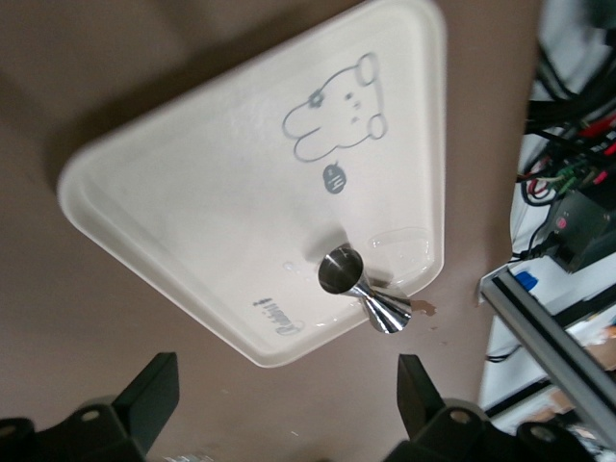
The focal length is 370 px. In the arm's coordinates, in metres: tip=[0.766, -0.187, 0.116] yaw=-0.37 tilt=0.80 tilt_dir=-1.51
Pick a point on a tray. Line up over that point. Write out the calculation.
Tray: at (192, 192)
Where the gripper would land: (221, 213)
Error right in the picture ≈ -0.014 m
Error up in the picture ≈ 0.022 m
Picture right, in the arm's axes = (cos(yaw), sin(yaw)) = (cos(-0.37), sin(-0.37)) = (0.932, -0.362)
Picture up, in the arm's axes = (-sin(yaw), cos(yaw)) = (0.362, 0.932)
Move = error right × picture right + error up × picture up = -0.014 × (0.932, -0.362) + 0.022 × (0.362, 0.932) = (-0.005, 0.026) m
Goal = tip + move = (0.766, -0.187) + (-0.005, 0.026) = (0.761, -0.161) m
Length of the move = √((-0.005)² + 0.026²) = 0.026 m
Lined up to begin with (within 0.02 m)? 0.026 ≥ 0.02, so no
